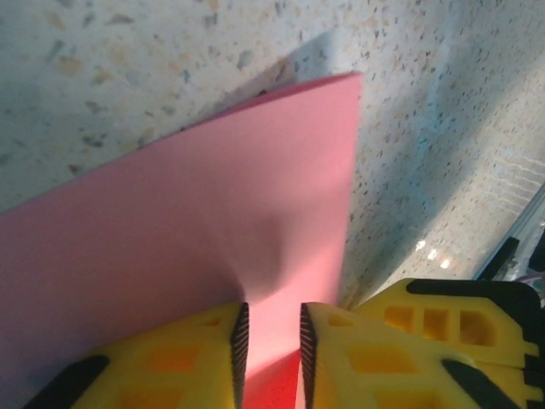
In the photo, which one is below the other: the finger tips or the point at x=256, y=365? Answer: The point at x=256, y=365
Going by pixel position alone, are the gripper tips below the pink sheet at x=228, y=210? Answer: Yes
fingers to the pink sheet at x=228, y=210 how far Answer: Around 1.5 in
